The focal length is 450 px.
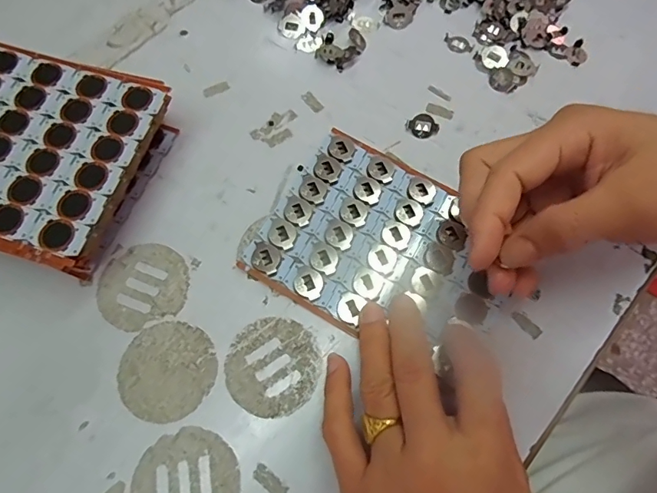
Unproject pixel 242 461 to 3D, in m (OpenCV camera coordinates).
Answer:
(-0.046, 0.114, 0.236)

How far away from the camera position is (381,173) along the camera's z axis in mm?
294

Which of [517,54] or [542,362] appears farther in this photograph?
[517,54]

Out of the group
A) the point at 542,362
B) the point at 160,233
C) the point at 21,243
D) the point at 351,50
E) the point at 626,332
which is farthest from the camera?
the point at 626,332

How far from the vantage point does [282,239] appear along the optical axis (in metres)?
0.27

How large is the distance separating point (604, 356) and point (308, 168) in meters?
1.01

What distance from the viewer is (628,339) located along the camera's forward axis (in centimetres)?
104.8

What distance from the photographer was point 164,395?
247mm

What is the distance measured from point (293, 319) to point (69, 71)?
0.662ft

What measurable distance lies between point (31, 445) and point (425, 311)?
0.742 feet

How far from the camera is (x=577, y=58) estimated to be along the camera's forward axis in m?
0.34

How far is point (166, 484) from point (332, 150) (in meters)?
0.22

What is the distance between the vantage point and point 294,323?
0.26 m

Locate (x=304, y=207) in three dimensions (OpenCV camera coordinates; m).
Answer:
(-0.015, -0.025, 0.283)

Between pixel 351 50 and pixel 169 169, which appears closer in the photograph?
pixel 169 169

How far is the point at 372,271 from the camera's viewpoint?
0.883 ft

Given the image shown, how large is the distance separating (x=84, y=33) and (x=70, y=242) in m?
0.21

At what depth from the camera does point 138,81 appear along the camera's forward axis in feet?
0.88

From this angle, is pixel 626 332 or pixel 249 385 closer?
pixel 249 385

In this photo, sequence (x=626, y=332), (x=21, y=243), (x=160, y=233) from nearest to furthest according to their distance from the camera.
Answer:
(x=21, y=243) < (x=160, y=233) < (x=626, y=332)

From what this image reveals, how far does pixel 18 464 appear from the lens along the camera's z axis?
0.23m

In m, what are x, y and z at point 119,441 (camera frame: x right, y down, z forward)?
(-0.112, 0.104, 0.238)

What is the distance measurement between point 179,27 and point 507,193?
283mm
